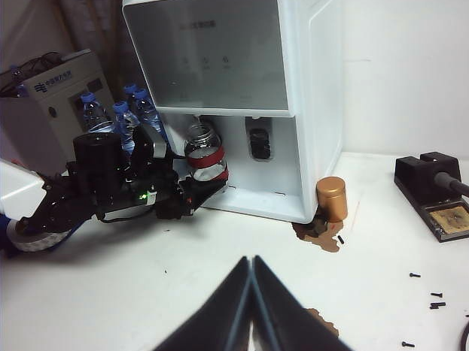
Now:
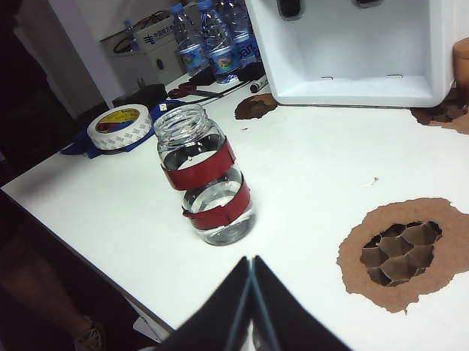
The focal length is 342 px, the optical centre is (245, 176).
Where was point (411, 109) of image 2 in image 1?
[292, 223]
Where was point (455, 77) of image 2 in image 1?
[318, 202]
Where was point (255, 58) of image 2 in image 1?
hidden
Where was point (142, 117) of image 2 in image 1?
hidden
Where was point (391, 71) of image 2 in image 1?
[278, 190]
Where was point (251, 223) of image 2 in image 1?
hidden
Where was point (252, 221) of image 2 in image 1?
hidden
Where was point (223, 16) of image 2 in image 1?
[136, 112]
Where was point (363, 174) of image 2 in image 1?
hidden
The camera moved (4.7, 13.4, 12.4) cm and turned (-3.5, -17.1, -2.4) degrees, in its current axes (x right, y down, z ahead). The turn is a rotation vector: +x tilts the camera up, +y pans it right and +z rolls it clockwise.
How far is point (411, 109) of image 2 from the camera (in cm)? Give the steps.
Match in image 1: (292, 223)
Lens distortion: small
With the camera's turn undone = (292, 223) rotated by (3.5, 17.1, 2.4) degrees = (401, 209)
Shift in y = 209 - 109 = 100 px
Pixels from centre = 209 - 176 = 33 px
Depth = (focal length * move down - pixels from centre * move ahead) / shift = (342 * 13.4 - 33 * 12.4) / 100 = (4582.8 - 409.2) / 100 = 4173.6 / 100 = 41.7 cm
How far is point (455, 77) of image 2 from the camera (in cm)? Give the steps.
Match in image 1: (318, 202)
Lens distortion: small
With the camera's turn undone = (318, 202) rotated by (3.5, 17.1, 2.4) degrees = (434, 188)
Shift in y = 188 - 77 = 111 px
Pixels from centre = 188 - 176 = 12 px
Depth = (focal length * move down - pixels from centre * move ahead) / shift = (342 * 13.4 - 12 * 12.4) / 111 = (4582.8 - 148.8) / 111 = 4434 / 111 = 39.9 cm
